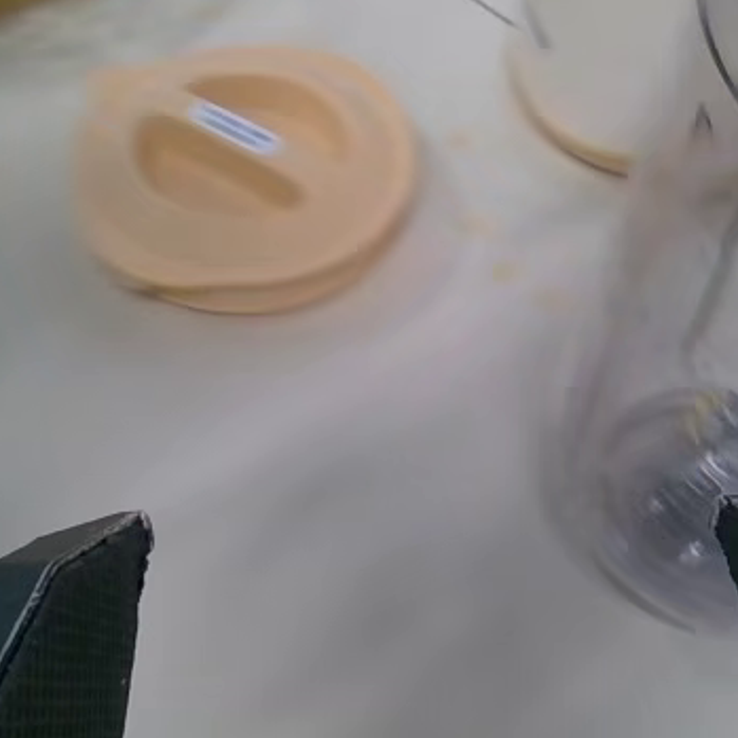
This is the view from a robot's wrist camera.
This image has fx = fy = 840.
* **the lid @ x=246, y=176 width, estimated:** 12.5 cm
